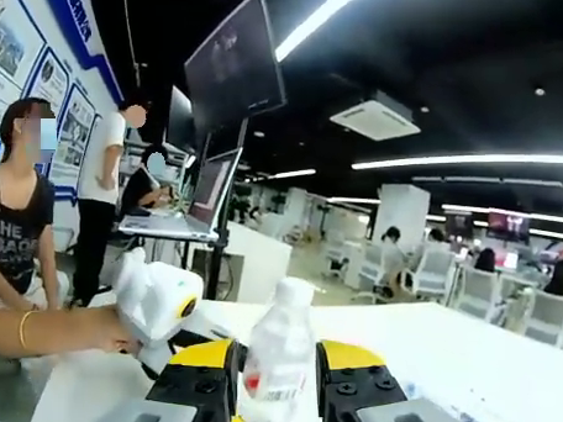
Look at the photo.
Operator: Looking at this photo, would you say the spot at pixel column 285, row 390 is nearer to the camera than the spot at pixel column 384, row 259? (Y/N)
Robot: Y
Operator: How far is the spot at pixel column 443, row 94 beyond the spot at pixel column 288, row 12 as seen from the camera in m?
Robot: 0.47
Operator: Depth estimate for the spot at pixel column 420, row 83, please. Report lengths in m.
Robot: 2.37
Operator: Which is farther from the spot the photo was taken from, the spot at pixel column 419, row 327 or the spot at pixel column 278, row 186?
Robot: spot at pixel column 278, row 186
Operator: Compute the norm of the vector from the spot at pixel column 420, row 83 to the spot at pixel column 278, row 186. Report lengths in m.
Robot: 3.31
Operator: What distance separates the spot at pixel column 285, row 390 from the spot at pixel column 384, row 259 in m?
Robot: 3.11
